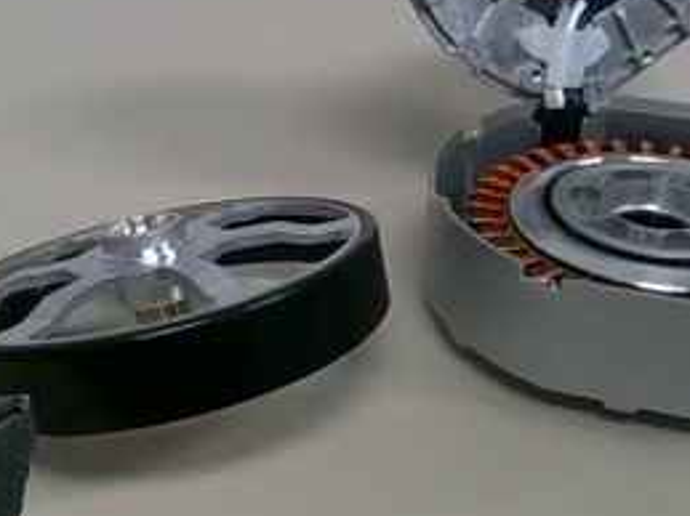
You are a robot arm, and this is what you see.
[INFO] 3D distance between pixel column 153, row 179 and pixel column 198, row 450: 102 mm
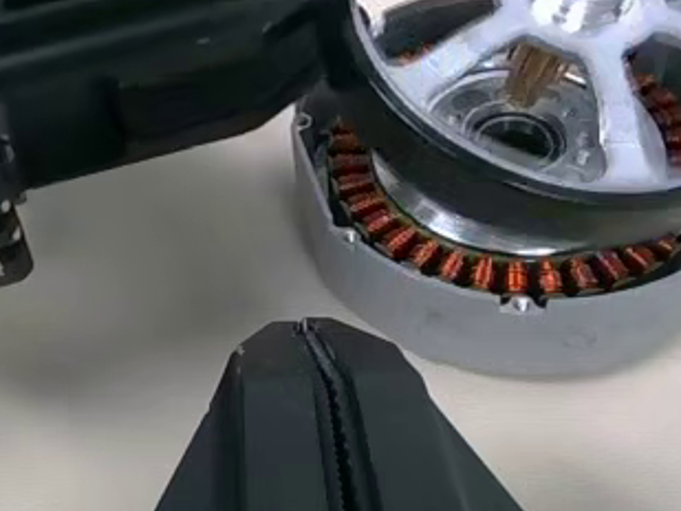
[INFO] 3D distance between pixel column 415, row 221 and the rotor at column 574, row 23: 48 mm
